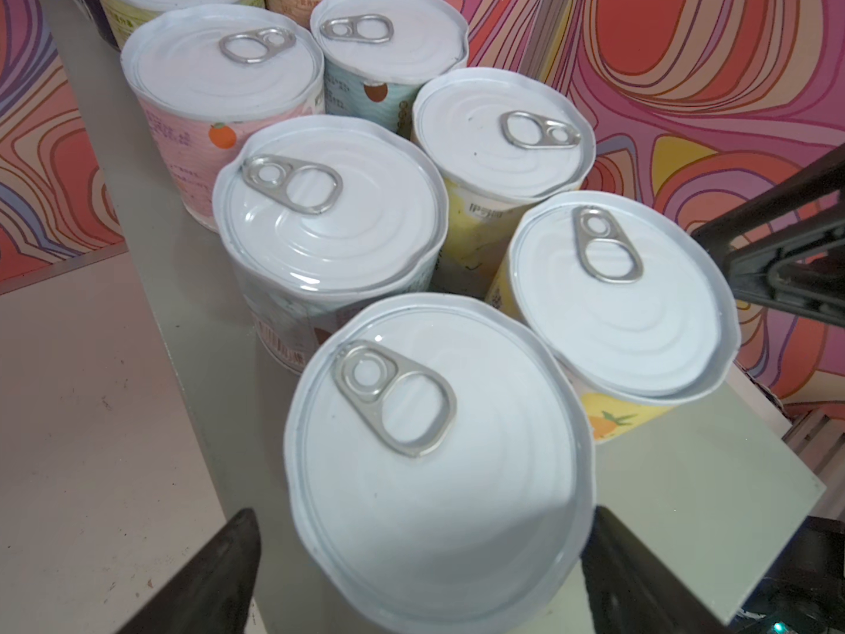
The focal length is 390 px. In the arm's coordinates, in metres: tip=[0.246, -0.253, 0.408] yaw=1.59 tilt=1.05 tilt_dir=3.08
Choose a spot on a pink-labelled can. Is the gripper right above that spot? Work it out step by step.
Pink-labelled can: at (221, 67)
Where the gripper would land: (414, 536)
Error right in the image ~ -0.080 m
Error up in the image ~ 0.152 m
Image right, in the arm's axes = (cos(yaw), sin(yaw)) = (cos(1.59), sin(1.59)) = (-0.019, 1.000)
Image up, in the arm's axes = (-sin(yaw), cos(yaw)) = (-1.000, -0.019)
Move = error right * image right + error up * image up = -0.080 * (-0.019, 1.000) + 0.152 * (-1.000, -0.019) = (-0.150, -0.083) m
New position = tip + move = (0.246, -0.253) + (-0.150, -0.083) = (0.096, -0.336) m
Length of the move = sqrt((-0.150)**2 + (-0.083)**2) = 0.171 m
Lined up (within 0.02 m)? 0.171 >= 0.02, so no
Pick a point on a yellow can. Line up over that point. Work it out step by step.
Yellow can: at (616, 287)
Where the gripper would land: (414, 536)
Error right in the image ~ 0.064 m
Error up in the image ~ 0.067 m
Image right, in the arm's axes = (cos(yaw), sin(yaw)) = (cos(1.59), sin(1.59)) = (-0.019, 1.000)
Image up, in the arm's axes = (-sin(yaw), cos(yaw)) = (-1.000, -0.019)
Move = error right * image right + error up * image up = 0.064 * (-0.019, 1.000) + 0.067 * (-1.000, -0.019) = (-0.068, 0.063) m
New position = tip + move = (0.246, -0.253) + (-0.068, 0.063) = (0.178, -0.190) m
Length of the move = sqrt((-0.068)**2 + 0.063**2) = 0.093 m
Already lined up (within 0.02 m)? 0.093 >= 0.02, so no
